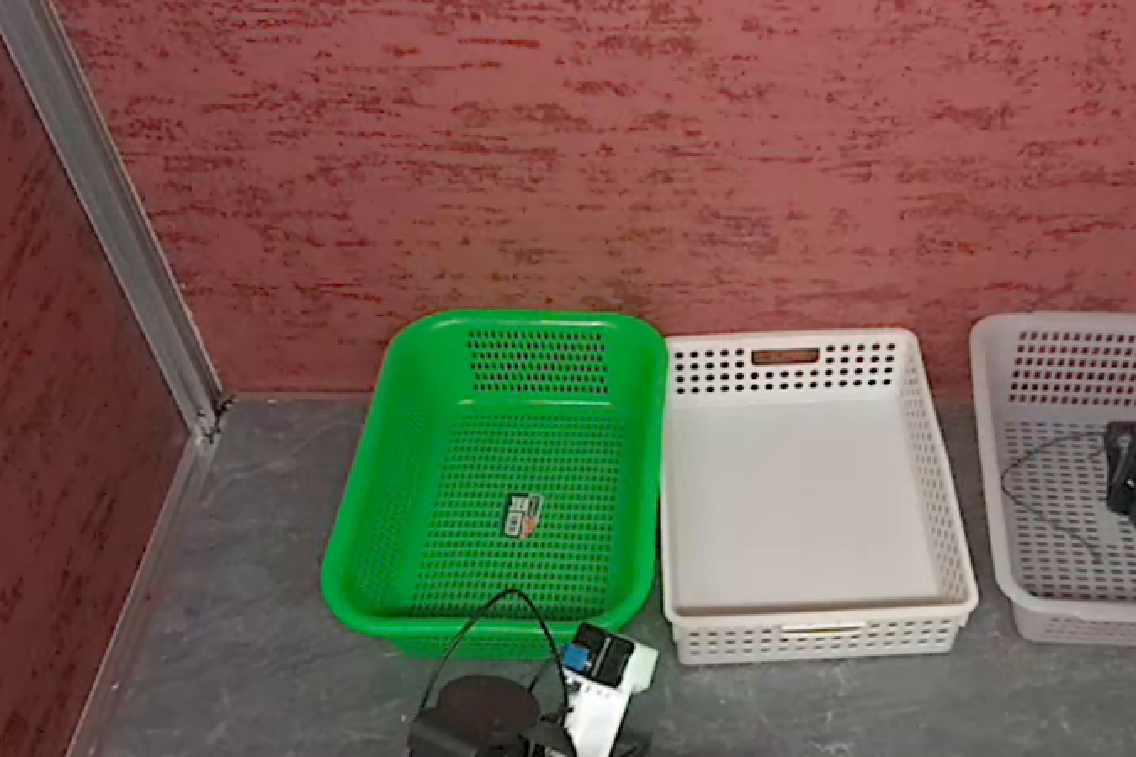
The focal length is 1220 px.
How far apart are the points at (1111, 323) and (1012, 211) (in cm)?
17.5
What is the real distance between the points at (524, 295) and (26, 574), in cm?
49.3
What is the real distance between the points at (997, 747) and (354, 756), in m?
0.525
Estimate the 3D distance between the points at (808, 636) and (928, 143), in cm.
43.3
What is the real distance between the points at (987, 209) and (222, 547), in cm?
77.1
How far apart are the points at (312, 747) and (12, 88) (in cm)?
57.7
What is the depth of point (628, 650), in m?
0.760
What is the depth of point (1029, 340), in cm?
119.5
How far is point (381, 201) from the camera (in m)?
1.098
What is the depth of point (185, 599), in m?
1.090
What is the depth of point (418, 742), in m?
0.654
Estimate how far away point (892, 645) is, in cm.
103.8
